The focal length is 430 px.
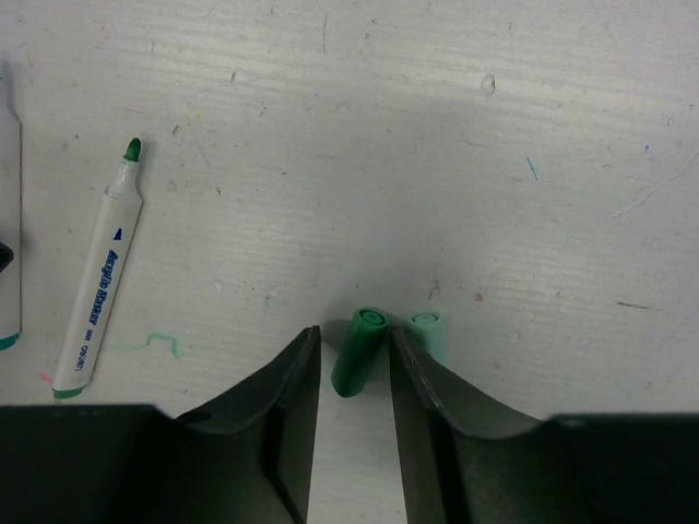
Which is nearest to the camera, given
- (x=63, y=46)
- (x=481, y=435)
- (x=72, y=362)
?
(x=481, y=435)

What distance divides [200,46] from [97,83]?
0.039m

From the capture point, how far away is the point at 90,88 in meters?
0.143

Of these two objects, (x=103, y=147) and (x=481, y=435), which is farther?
(x=103, y=147)

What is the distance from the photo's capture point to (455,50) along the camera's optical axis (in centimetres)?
12.2

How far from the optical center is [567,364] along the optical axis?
5.68 inches

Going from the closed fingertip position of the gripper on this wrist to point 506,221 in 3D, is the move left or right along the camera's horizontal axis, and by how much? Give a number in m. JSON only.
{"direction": "right", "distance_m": 0.048}

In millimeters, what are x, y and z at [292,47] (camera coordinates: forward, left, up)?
(129, 20, 67)

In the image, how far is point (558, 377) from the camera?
146 millimetres

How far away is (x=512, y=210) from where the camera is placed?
0.436 feet

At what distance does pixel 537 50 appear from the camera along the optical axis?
11.9cm

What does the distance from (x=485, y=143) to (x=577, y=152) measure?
0.027 metres

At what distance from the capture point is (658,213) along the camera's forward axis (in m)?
0.126

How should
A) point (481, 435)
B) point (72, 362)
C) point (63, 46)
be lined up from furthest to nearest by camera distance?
point (72, 362) → point (63, 46) → point (481, 435)

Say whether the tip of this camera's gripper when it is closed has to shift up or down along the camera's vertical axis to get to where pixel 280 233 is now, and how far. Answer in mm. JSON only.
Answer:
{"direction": "up", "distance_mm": 30}

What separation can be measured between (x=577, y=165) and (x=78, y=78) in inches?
6.42

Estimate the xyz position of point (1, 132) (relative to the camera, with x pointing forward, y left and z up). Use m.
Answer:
(0.146, 0.122, 0.047)

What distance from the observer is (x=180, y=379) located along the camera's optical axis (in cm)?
17.2

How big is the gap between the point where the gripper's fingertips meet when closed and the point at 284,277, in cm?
2.9

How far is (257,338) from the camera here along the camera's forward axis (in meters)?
0.160

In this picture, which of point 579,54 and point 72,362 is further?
point 72,362

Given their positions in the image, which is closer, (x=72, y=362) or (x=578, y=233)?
(x=578, y=233)

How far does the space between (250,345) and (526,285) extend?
0.101m

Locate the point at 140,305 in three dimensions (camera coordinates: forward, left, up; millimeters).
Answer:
(165, 84, -14)

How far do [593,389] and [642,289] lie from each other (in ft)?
0.123

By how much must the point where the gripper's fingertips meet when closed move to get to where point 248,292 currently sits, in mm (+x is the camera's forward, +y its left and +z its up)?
(6, 38, 10)

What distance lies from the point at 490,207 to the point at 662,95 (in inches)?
2.14
